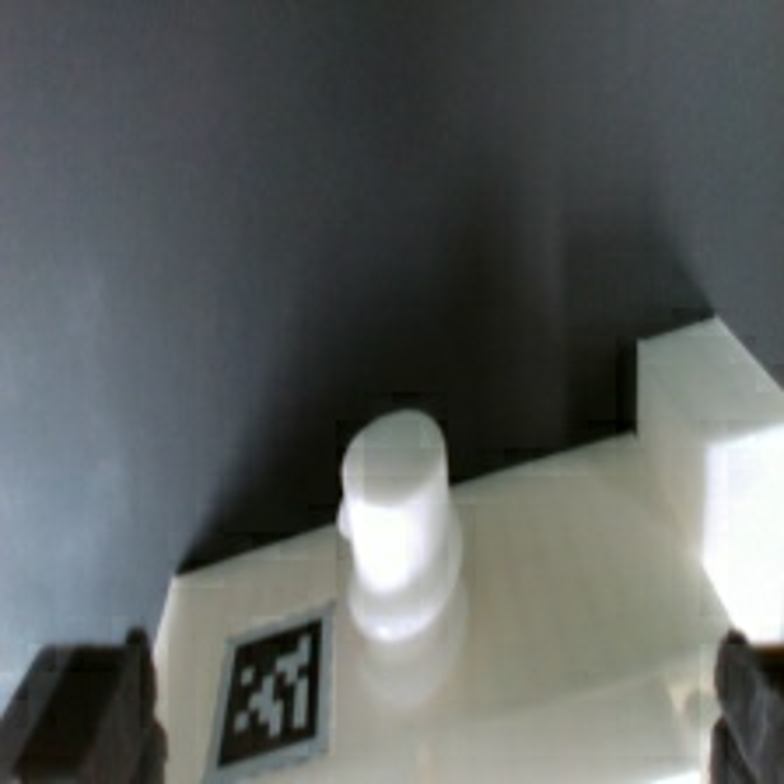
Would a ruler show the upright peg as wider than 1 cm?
Yep.
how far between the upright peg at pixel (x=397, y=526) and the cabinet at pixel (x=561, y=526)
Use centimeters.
Looks like 4.8 cm.
